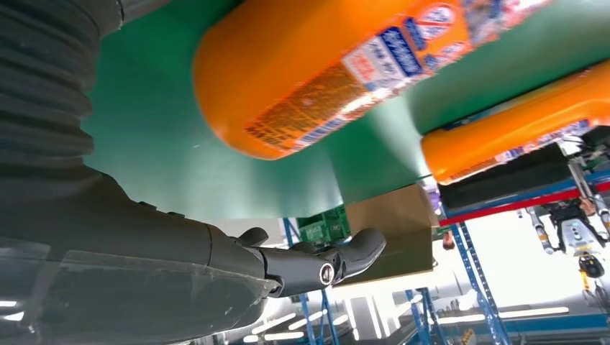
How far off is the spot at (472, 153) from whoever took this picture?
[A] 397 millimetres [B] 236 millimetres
A
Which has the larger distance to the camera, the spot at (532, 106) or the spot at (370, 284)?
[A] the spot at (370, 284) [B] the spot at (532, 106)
A
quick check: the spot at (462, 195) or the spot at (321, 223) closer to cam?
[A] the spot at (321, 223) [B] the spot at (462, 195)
B
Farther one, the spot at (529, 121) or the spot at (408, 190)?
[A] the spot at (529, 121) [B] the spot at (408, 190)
B
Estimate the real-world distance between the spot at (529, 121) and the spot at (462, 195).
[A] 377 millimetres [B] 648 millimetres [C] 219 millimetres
A
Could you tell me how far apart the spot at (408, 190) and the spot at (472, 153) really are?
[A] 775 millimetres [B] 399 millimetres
B
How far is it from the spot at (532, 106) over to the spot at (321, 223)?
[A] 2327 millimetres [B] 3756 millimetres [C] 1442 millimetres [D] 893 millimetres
A
